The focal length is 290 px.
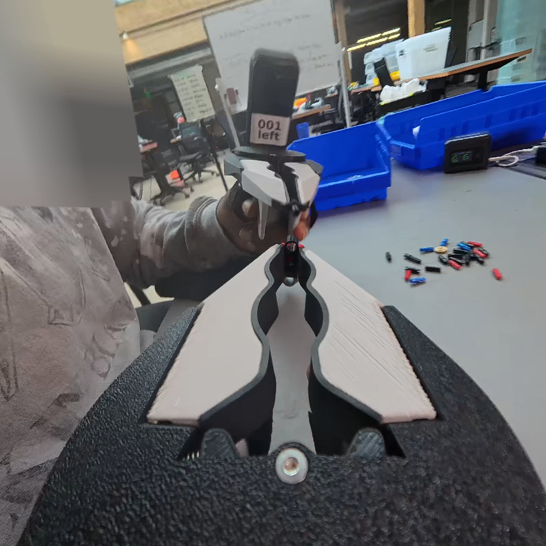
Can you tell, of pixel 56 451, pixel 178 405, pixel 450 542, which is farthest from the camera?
pixel 56 451

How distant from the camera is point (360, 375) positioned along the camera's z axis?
71 mm

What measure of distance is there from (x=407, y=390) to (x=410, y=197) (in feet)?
1.69

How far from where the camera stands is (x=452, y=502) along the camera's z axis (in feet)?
0.14

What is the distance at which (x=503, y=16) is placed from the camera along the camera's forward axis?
445.1 cm

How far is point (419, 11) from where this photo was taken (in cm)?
437.5

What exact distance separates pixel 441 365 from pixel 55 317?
0.26 meters

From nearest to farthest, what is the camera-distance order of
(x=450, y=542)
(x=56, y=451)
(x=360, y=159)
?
1. (x=450, y=542)
2. (x=56, y=451)
3. (x=360, y=159)

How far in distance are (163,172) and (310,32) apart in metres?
3.09

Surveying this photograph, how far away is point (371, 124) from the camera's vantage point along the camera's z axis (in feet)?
2.27

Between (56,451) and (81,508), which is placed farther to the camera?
(56,451)

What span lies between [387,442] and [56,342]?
0.24m

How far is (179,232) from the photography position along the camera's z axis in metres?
0.39

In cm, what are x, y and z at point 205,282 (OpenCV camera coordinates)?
(-8.8, 1.3, 40.2)

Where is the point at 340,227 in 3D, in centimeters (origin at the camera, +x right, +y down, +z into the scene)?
(11.4, -7.5, 47.4)

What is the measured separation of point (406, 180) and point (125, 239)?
0.52 m

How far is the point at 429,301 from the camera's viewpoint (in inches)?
10.60

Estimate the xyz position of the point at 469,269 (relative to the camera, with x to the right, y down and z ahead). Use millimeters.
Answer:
(208, -4, 292)

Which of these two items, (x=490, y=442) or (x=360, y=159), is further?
(x=360, y=159)

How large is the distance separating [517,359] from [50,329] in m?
0.34

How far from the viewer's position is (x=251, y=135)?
12.18 inches

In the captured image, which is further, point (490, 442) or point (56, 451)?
point (56, 451)

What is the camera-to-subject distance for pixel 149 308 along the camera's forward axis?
431 mm
